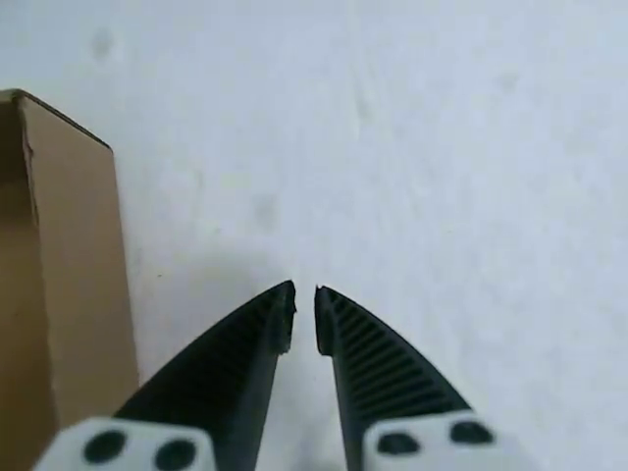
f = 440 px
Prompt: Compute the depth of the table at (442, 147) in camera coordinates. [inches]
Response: 7.0 in

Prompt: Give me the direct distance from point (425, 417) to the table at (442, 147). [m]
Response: 0.121 m

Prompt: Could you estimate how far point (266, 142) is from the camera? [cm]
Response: 18.4 cm

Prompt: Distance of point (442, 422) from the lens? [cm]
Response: 8.0 cm

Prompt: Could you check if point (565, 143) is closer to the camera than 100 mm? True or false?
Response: False

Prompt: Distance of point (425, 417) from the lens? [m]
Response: 0.082 m

